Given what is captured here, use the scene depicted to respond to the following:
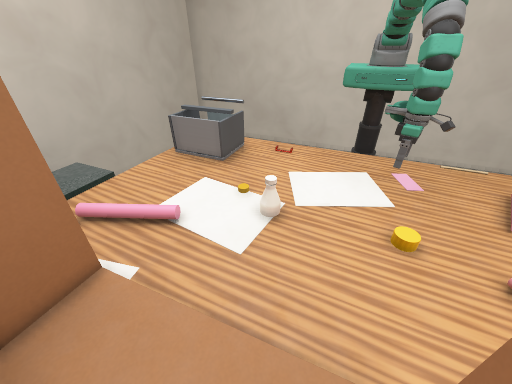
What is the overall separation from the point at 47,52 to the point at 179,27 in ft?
5.34

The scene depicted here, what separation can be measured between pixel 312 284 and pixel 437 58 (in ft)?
2.22

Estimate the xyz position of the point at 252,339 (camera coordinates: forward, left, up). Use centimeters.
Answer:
(39.6, 0.6, -25.4)

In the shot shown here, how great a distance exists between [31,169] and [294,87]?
9.966 ft

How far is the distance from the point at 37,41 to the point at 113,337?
7.611ft

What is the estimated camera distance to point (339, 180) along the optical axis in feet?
2.90

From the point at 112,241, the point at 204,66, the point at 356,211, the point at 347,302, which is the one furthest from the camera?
the point at 204,66

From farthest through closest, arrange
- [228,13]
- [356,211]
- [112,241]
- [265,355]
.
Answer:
[228,13], [356,211], [112,241], [265,355]

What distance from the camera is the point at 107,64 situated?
2.18 m

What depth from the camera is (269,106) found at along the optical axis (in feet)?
10.58

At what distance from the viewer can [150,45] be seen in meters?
2.56

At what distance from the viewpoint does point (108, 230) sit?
0.65 metres

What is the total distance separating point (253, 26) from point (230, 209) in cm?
294.7

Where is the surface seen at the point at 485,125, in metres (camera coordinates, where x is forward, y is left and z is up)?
(2.410, -2.407, 0.697)

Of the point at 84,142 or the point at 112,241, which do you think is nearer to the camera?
the point at 112,241

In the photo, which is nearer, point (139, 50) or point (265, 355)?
point (265, 355)

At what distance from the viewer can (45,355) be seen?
376 mm

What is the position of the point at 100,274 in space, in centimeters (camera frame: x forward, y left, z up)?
(51.0, 34.5, -18.3)

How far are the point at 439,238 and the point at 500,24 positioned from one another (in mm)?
2717

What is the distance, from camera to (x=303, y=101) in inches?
118.56

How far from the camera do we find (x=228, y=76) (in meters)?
3.25

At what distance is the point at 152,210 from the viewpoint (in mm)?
663

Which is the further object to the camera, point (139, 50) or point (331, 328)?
point (139, 50)
